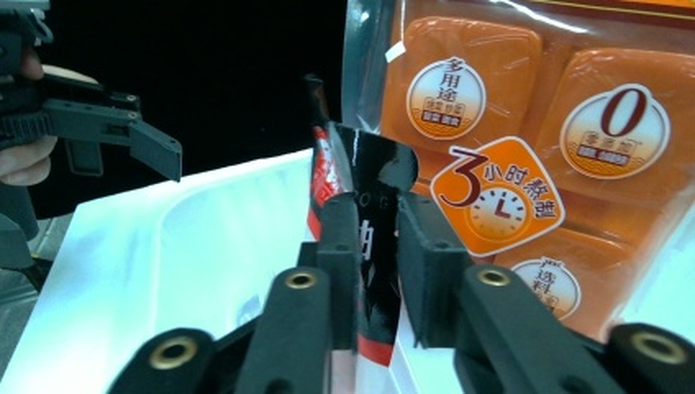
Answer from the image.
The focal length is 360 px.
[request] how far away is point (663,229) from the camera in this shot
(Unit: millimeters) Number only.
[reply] 154
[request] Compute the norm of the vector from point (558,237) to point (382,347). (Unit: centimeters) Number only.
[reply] 10.7
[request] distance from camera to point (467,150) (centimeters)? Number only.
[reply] 16.6
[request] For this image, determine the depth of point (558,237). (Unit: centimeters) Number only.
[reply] 16.4
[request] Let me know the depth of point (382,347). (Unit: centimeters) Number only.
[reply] 10.8
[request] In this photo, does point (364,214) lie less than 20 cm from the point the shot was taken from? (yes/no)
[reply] Yes.
